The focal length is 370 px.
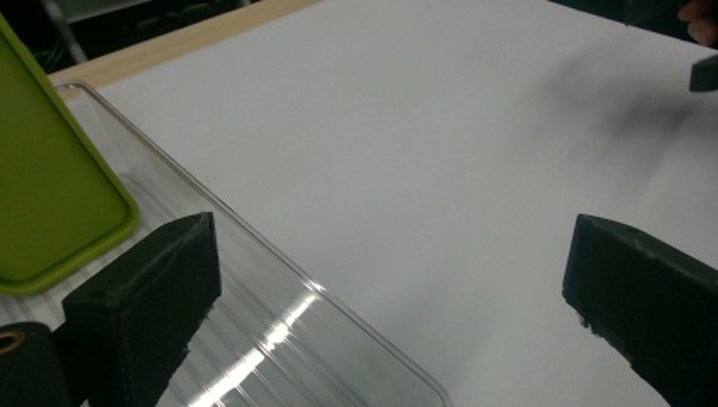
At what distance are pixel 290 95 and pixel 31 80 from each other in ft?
0.607

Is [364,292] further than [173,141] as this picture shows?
No

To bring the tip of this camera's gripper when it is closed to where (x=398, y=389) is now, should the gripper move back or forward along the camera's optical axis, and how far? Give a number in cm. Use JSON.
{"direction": "forward", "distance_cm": 6.6}

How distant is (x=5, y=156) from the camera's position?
0.180 meters

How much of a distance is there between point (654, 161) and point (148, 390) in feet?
1.237

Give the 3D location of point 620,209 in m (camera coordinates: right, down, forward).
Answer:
(0.191, 0.004, 0.267)

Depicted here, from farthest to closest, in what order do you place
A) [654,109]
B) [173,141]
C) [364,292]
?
[654,109] > [173,141] > [364,292]

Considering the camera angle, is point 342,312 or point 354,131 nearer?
point 342,312

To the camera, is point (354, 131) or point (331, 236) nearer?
point (331, 236)

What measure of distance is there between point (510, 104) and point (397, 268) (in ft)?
0.705

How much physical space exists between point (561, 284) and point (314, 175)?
177 millimetres

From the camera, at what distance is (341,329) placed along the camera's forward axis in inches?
7.76

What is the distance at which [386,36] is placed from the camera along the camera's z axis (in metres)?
0.413

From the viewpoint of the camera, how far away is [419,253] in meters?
0.231

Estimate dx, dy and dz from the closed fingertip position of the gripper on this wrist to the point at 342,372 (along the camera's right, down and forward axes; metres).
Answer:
(-0.018, 0.077, 0.069)

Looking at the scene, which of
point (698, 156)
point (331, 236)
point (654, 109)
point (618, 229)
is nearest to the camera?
point (618, 229)

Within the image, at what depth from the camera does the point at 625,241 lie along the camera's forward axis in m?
0.073

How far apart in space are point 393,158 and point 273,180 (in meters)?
0.093

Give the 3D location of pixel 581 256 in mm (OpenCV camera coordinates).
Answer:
(51, 12, 84)

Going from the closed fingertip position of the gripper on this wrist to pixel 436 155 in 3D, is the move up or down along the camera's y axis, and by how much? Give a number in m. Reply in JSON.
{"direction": "up", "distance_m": 0.046}

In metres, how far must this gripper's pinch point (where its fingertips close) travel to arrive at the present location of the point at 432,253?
0.126

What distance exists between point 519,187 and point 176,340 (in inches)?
10.18

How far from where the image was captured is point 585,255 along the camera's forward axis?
0.271ft

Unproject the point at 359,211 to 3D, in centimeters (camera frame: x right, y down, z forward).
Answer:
(0.0, 0.5, 25.0)

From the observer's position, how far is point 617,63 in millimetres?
407

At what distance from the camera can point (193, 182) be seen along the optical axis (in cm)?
25.0

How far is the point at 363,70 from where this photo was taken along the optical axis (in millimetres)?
365
